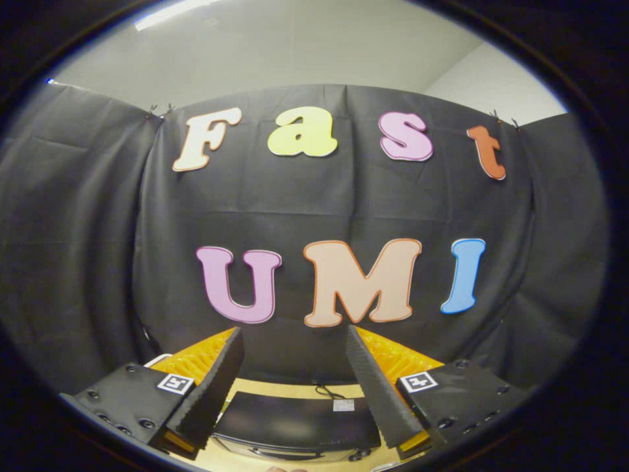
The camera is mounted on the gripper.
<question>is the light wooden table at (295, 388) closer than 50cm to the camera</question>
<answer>no</answer>
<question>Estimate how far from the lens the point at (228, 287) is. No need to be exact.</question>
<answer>67cm</answer>
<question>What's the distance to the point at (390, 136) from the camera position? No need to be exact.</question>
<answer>66cm</answer>
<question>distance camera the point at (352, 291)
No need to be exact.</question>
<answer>64cm</answer>
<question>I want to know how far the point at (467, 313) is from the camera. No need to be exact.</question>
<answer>64cm</answer>
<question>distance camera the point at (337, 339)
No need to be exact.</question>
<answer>65cm</answer>
